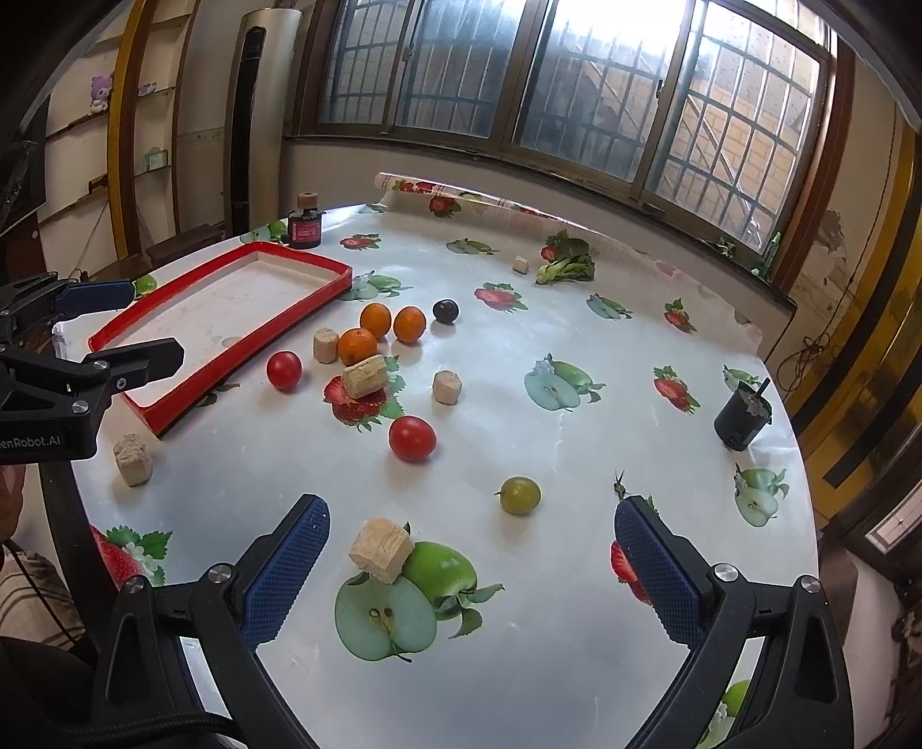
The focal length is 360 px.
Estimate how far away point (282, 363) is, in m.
0.262
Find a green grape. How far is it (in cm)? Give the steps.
Location: (520, 494)
Edge pixels: (501, 485), (537, 506)
Size in the image = sqrt((537 - 501)^2 + (506 - 485)^2) = 42 px
Physical size ≈ 2.9 cm
Distance from the camera = focal length * physical size / size in the image = 360 * 2.9 / 42 = 24.9 cm
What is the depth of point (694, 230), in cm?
105.8
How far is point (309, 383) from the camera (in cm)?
28.6
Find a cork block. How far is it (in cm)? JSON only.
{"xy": [380, 549], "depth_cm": 17.6}
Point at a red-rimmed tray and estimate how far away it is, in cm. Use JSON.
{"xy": [172, 415], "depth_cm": 20.9}
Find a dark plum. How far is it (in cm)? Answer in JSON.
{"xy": [446, 309], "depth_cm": 38.0}
